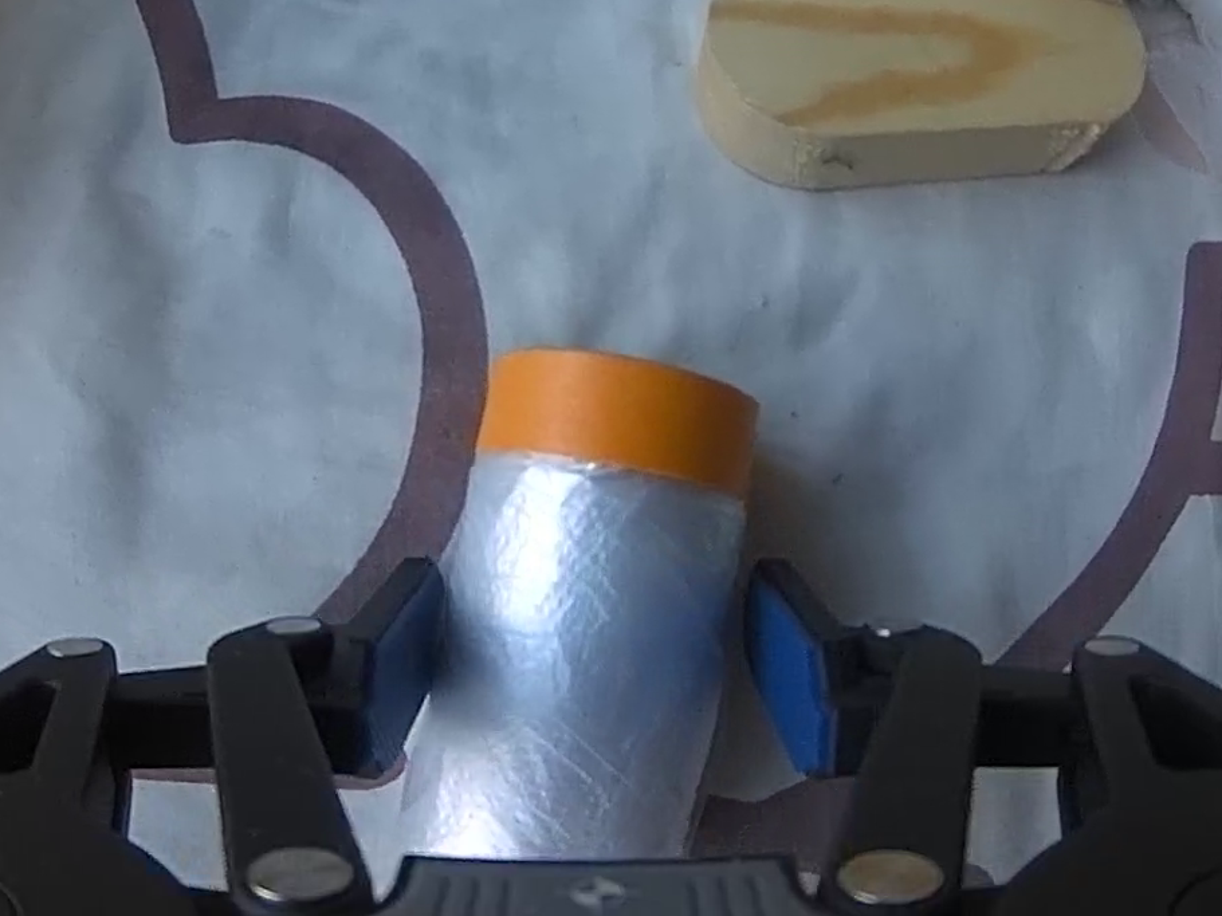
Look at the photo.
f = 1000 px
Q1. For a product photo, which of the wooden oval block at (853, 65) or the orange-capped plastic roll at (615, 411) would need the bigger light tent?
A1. the wooden oval block

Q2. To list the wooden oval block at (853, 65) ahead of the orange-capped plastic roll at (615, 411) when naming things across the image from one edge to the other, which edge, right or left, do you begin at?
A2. right

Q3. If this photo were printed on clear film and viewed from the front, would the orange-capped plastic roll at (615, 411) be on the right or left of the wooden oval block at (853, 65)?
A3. left

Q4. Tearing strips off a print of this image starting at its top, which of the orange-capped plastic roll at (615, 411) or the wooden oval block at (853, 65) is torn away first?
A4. the wooden oval block

